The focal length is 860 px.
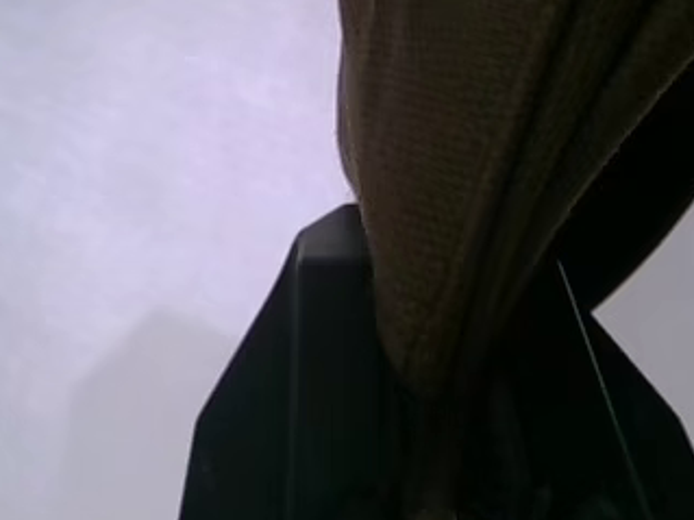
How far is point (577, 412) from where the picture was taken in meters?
0.066

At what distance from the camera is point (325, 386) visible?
65 mm

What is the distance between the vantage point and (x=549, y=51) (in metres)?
0.062

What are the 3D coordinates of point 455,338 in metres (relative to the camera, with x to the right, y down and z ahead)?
(0.008, 0.006, 0.068)

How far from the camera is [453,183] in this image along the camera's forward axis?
6.6cm

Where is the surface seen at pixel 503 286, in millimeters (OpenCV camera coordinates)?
(12, 2, 66)

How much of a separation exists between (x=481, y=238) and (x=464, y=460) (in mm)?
21

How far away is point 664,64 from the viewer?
0.063 m

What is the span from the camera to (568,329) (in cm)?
7.2

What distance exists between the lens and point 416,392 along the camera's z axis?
2.77 inches

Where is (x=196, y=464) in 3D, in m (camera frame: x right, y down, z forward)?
(-0.011, 0.015, 0.063)

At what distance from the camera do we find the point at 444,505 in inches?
3.15

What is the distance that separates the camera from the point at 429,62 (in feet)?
0.233
